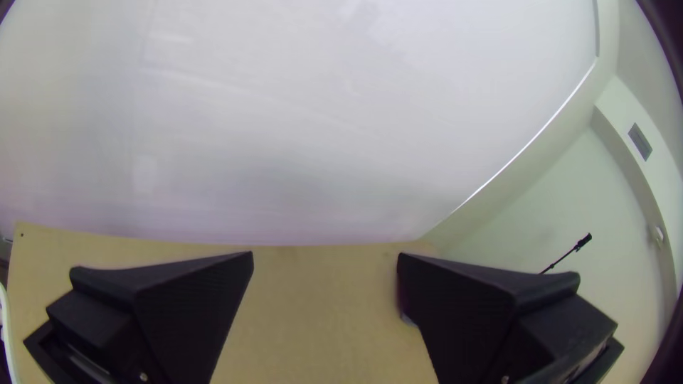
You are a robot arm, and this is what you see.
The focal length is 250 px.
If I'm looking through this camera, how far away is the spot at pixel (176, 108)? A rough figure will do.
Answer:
The camera is 12 inches from the spot at pixel (176, 108).
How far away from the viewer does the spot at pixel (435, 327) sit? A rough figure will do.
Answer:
3 inches.
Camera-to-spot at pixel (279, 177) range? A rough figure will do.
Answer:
I'd estimate 21 inches.
